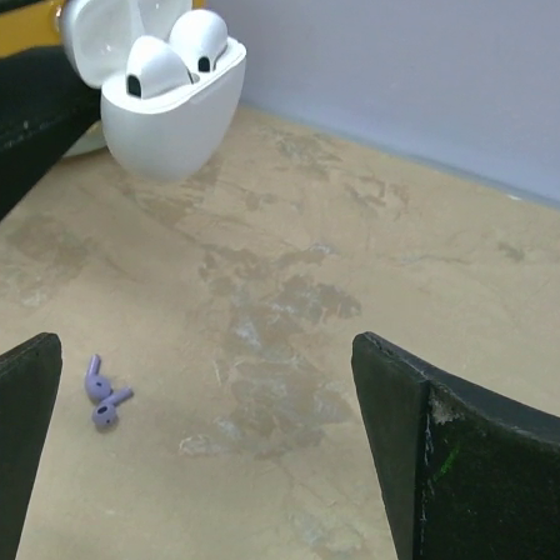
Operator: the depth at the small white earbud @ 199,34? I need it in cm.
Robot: 12.4 cm.
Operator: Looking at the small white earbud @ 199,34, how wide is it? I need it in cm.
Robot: 1.4 cm.
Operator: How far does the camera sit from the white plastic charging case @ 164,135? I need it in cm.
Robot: 12.0 cm.
